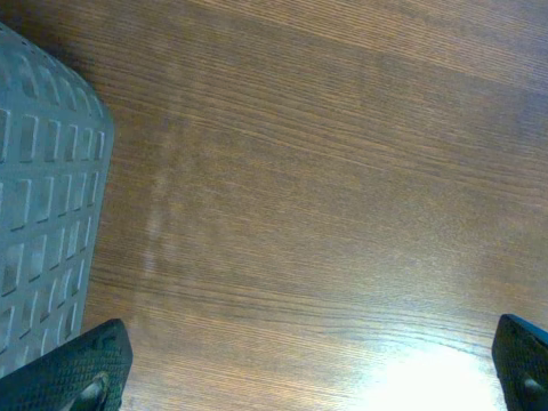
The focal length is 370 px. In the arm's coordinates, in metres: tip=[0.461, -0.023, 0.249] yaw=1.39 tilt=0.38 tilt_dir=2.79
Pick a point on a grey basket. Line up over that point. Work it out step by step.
Grey basket: pixel (31, 123)
Going straight down, the gripper lands at: (295, 218)
Error right in the image ≈ -0.149 m
Error up in the image ≈ 0.068 m
Image right, in the arm's axes = (cos(yaw), sin(yaw)) = (cos(1.39), sin(1.39)) = (0.180, 0.984)
Image up, in the arm's axes = (-sin(yaw), cos(yaw)) = (-0.984, 0.180)
Move = error right * image right + error up * image up = -0.149 * (0.180, 0.984) + 0.068 * (-0.984, 0.180) = (-0.094, -0.134) m
Target = tip + move = (0.461, -0.023) + (-0.094, -0.134) = (0.367, -0.157) m
Length of the move = sqrt((-0.094)^2 + (-0.134)^2) = 0.164 m
Already lined up (within 0.02 m)? 0.164 >= 0.02, so no
